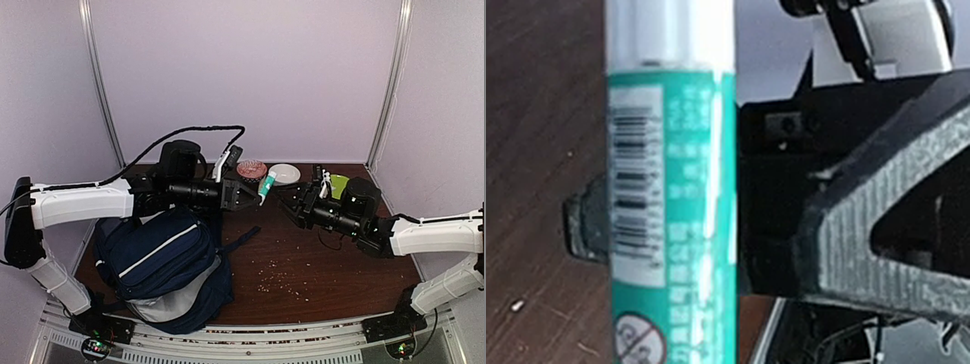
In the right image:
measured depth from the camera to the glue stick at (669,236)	0.084 m
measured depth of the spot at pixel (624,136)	0.083 m
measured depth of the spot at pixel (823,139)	0.187 m
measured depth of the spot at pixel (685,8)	0.082 m
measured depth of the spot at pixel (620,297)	0.087 m
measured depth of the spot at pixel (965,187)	0.145 m
